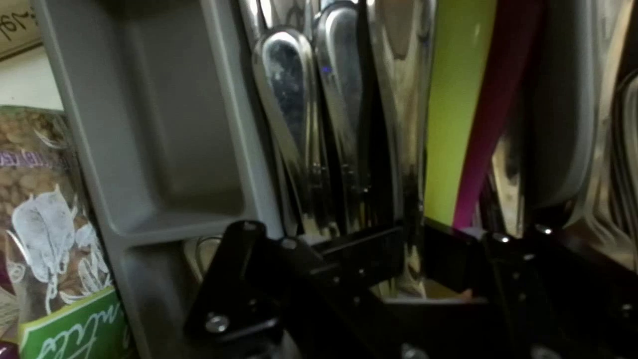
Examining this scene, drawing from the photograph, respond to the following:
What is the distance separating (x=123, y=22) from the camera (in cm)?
17.3

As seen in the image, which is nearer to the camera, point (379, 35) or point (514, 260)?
point (514, 260)

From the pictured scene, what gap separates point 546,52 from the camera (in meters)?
0.139

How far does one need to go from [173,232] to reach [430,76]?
0.121 metres

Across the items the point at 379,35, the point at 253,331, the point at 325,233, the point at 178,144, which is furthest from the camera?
the point at 178,144

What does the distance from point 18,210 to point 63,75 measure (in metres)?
0.054

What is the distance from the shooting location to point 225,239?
12.1 centimetres

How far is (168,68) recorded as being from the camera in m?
0.177

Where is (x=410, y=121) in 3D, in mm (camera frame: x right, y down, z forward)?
(34, -22, 139)

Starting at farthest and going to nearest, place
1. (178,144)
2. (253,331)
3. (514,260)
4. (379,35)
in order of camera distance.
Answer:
(178,144), (379,35), (514,260), (253,331)

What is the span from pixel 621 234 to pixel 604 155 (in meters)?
0.035

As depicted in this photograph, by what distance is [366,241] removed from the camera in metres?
0.137

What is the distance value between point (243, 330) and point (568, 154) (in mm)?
132

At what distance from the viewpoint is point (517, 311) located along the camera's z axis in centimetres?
8.3

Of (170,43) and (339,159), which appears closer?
(339,159)

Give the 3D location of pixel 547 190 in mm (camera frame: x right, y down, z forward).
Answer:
(95, 4, 154)

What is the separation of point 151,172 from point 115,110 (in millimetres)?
34

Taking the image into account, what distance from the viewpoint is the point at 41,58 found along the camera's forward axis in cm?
19.1

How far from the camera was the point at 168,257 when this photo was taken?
0.604ft

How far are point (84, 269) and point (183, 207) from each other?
0.046m

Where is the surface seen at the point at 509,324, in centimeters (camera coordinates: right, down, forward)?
(4.1, 3.1, 8.0)

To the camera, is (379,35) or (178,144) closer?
(379,35)

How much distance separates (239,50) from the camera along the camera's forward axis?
143 millimetres
